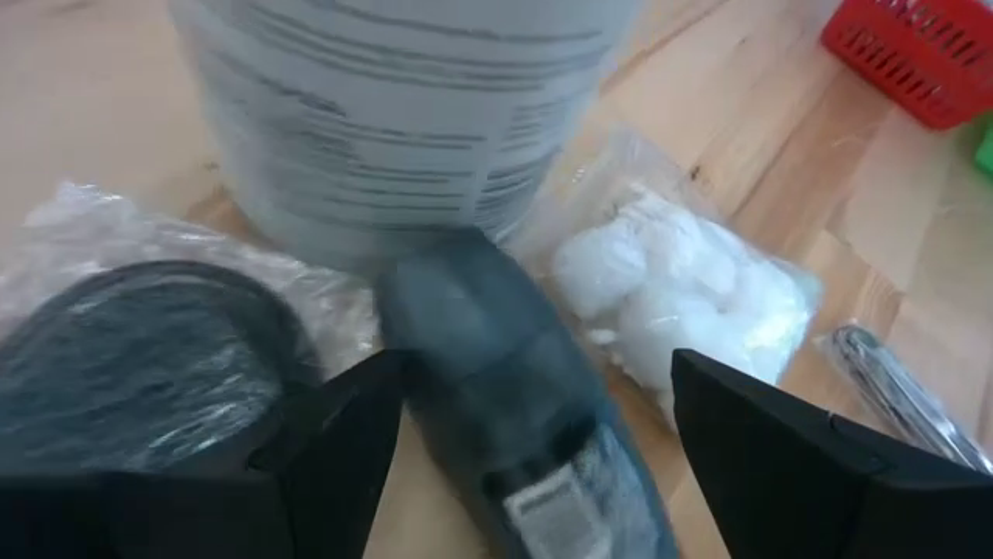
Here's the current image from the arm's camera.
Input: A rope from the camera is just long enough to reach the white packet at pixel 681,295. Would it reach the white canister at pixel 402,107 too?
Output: yes
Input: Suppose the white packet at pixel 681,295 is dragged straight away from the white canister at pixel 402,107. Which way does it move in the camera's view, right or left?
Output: right
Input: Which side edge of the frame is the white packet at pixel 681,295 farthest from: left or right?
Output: left
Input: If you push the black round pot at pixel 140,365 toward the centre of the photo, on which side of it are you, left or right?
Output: left
